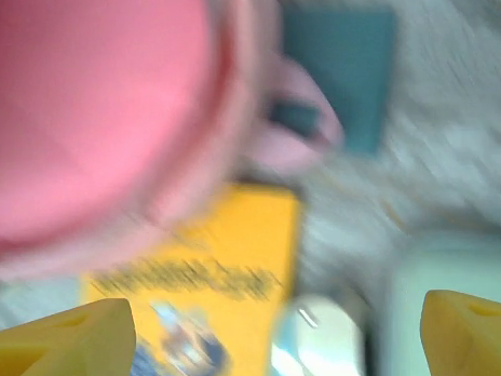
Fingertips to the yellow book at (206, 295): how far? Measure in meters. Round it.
My estimate: 0.18 m.
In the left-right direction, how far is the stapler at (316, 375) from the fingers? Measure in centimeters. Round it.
That's 2 cm to the right.
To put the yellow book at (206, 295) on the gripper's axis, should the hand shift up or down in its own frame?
Shift down.
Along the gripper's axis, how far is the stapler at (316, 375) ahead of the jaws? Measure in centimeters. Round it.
8 cm more.
